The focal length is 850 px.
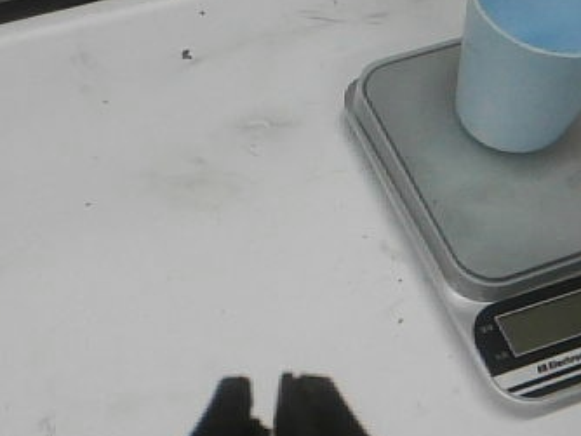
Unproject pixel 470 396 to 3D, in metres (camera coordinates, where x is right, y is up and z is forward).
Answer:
(0.084, -0.084, 0.397)

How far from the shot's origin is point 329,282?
1.403ft

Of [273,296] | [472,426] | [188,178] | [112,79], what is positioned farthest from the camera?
[112,79]

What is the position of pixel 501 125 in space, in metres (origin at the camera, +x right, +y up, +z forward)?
(0.100, 0.044, 0.407)

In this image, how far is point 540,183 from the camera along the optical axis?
421 millimetres

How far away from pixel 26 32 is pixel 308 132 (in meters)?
0.18

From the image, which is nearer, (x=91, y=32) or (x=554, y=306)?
(x=554, y=306)

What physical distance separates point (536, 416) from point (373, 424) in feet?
0.25

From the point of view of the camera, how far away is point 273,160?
1.538ft

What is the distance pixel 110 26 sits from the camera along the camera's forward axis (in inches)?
20.43

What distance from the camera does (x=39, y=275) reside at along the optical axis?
0.42 meters

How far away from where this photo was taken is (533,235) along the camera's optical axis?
1.329ft

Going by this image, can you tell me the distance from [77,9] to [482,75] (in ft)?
0.86

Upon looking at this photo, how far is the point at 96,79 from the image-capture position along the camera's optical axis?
49.6 centimetres

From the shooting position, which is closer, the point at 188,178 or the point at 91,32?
the point at 188,178

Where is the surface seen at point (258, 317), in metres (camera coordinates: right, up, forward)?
(-0.016, -0.049, 0.416)

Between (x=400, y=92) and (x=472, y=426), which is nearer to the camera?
(x=472, y=426)

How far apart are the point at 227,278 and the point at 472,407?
5.25 inches

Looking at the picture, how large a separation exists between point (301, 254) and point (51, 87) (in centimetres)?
17.9

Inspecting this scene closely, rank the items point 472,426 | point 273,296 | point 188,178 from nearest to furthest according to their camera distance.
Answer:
point 472,426 → point 273,296 → point 188,178

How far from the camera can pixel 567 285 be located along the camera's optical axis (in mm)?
406

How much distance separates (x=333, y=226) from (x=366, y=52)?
0.13m

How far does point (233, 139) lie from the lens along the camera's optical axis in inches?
18.73
